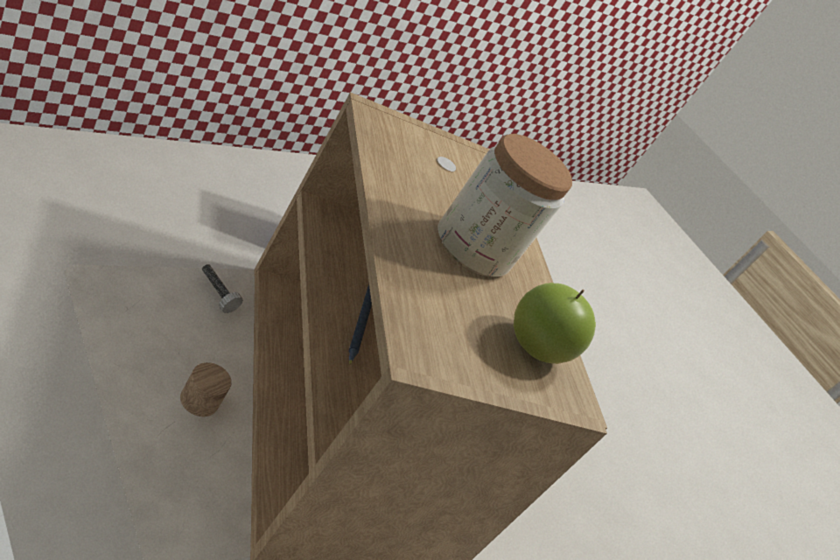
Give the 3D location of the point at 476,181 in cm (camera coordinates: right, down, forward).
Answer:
(5.2, -9.0, 74.4)

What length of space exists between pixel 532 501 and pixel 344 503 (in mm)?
179

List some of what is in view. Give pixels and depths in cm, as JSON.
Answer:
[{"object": "jar", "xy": [504, 206], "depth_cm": 72.6}, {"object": "pen", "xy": [360, 326], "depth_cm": 84.2}]

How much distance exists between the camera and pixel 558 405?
69.5 centimetres

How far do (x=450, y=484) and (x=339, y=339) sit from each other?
194mm

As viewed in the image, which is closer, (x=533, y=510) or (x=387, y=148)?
(x=387, y=148)

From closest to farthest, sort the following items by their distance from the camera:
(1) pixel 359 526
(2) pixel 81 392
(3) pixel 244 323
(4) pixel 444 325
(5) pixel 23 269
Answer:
(4) pixel 444 325 → (1) pixel 359 526 → (2) pixel 81 392 → (5) pixel 23 269 → (3) pixel 244 323

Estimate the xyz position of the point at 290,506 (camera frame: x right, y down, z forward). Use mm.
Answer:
(-116, 202, 723)

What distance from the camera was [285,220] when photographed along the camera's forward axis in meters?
1.008

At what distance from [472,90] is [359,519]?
3.256 feet

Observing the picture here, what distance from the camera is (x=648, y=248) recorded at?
177.2 cm

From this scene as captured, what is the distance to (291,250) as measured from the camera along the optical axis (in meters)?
1.043

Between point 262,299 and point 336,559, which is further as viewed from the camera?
point 262,299

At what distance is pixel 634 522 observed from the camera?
43.30 inches

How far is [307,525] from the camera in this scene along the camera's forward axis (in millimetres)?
737

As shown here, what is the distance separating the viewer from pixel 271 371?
0.942 metres

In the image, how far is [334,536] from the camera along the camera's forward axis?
758mm

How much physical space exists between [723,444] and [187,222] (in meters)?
0.931
